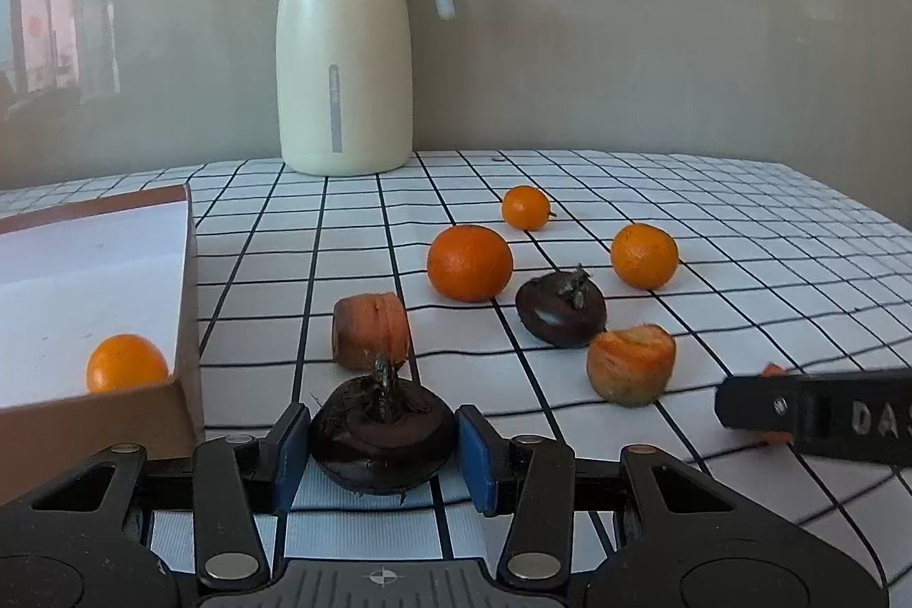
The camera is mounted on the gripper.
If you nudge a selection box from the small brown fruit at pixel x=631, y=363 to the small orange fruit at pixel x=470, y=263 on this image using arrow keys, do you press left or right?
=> left
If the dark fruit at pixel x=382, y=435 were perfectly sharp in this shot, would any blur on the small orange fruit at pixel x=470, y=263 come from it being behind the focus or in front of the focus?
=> behind the focus
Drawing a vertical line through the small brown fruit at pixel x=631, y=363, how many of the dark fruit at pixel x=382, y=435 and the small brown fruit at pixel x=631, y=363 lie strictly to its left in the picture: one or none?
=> one
